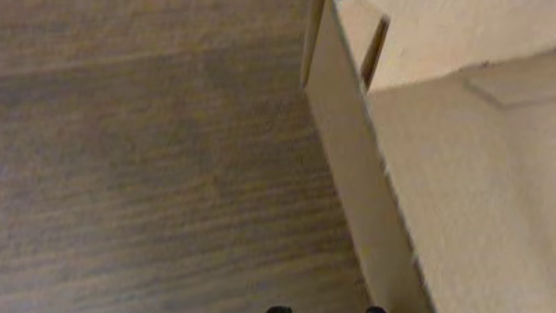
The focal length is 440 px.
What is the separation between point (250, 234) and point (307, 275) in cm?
2.8

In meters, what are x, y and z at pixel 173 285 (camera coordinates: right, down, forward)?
(-0.037, 0.047, 0.164)

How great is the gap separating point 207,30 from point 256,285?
9.4 centimetres

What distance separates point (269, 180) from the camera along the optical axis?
16.6 centimetres

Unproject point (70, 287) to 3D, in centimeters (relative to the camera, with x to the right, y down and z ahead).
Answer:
(-7.1, 4.5, 15.9)

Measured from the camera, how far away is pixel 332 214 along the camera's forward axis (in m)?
0.170

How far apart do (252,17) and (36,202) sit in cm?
9.6

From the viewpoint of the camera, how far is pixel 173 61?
16.0 centimetres

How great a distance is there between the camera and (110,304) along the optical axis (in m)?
0.161

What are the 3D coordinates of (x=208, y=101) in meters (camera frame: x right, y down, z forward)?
(-0.024, -0.019, 0.162)

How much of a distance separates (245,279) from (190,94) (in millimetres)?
71

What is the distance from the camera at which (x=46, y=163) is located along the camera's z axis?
156 mm

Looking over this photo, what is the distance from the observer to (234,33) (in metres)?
0.162

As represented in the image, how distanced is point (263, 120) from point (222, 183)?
0.089ft

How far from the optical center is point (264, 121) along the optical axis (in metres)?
0.165

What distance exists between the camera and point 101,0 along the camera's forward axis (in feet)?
0.510

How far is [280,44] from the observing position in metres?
0.164

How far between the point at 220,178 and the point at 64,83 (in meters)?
0.059
